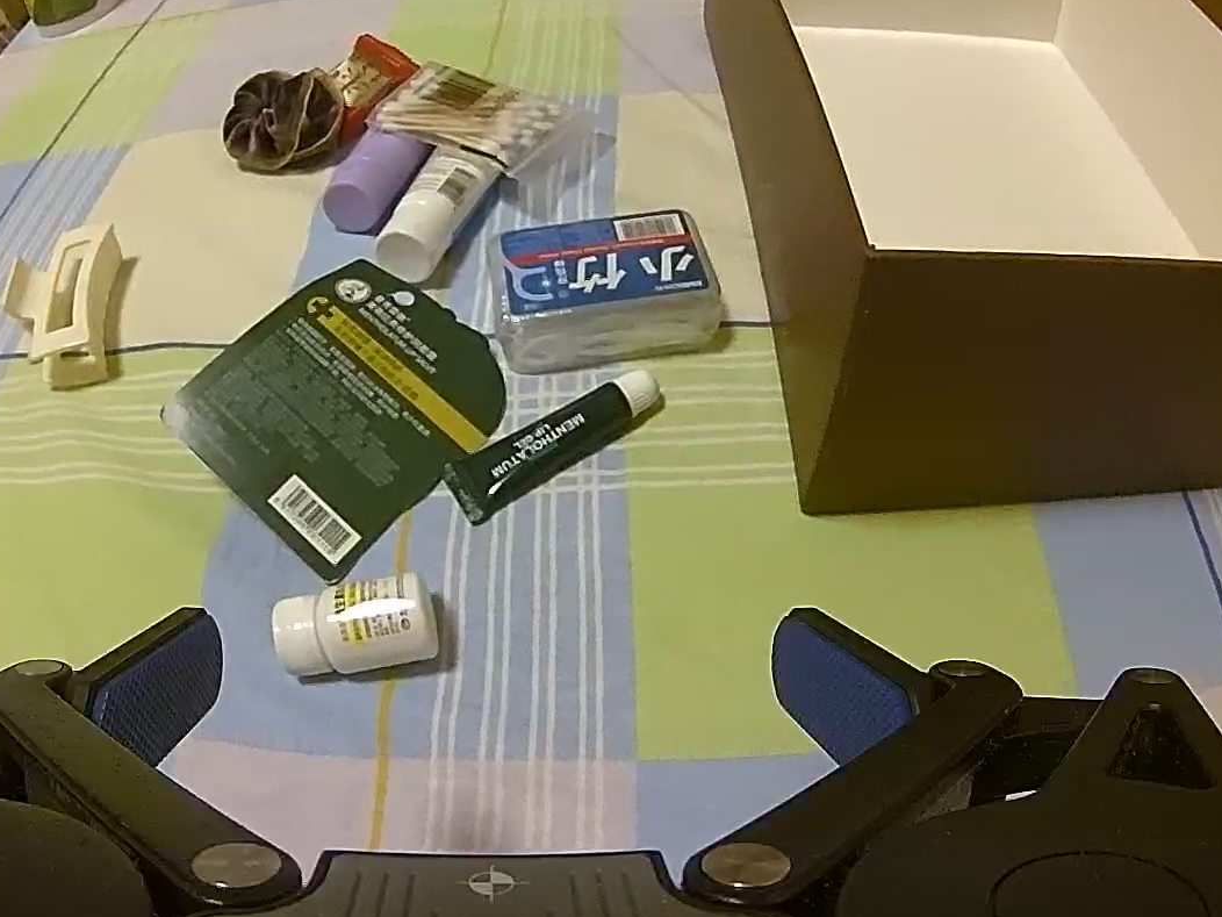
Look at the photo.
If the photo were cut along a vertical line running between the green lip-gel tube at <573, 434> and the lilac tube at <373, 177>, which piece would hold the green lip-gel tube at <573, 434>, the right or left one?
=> Right.
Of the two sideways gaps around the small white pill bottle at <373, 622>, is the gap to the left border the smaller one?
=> Yes.
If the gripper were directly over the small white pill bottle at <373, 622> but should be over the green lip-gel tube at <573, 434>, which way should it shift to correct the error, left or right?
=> Right.
